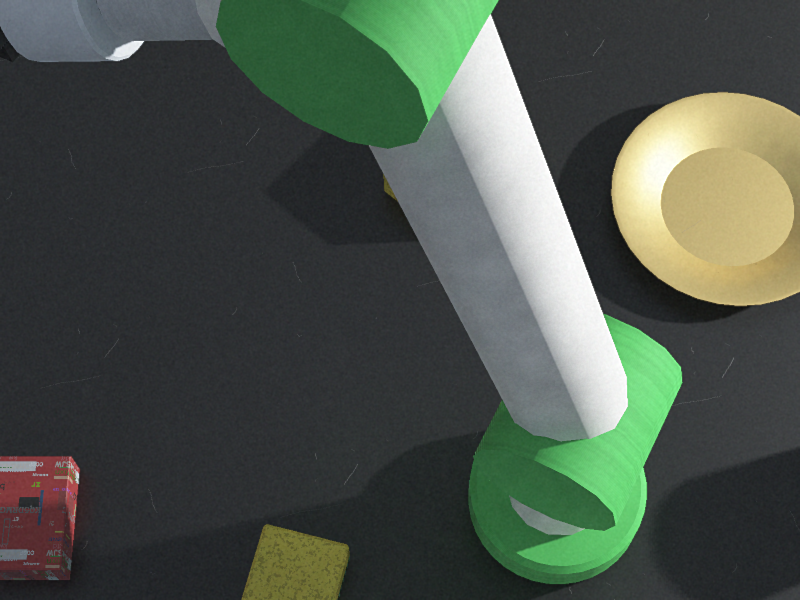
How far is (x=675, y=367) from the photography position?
83.4 cm

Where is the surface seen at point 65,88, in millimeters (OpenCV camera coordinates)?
(-243, -154, 1118)

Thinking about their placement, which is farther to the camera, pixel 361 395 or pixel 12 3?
pixel 361 395

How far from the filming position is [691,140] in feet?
3.569

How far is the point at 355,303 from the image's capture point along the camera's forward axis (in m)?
1.048

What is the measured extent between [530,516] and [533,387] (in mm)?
204

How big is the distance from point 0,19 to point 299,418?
15.25 inches

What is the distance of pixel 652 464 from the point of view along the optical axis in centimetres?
100.1

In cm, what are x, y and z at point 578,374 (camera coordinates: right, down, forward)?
(8.7, 3.6, 75.0)

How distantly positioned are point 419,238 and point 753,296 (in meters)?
0.431

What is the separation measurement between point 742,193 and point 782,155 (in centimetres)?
4.1

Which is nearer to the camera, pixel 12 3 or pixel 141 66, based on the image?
pixel 12 3

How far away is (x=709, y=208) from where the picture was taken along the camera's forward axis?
1.071m

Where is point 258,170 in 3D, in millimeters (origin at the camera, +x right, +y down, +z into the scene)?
(-100, -92, 1090)

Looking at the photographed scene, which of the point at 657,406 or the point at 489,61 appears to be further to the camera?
the point at 657,406

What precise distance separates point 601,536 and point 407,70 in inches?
19.79

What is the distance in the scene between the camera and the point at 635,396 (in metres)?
0.814

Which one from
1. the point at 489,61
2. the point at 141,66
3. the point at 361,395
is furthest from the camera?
the point at 141,66

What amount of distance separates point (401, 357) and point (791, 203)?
29.4 centimetres

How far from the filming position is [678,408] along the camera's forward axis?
101.7 cm

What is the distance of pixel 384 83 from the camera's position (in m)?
0.525

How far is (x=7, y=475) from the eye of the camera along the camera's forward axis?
97.1cm

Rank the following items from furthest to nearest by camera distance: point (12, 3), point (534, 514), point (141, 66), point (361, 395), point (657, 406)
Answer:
point (141, 66), point (361, 395), point (534, 514), point (657, 406), point (12, 3)
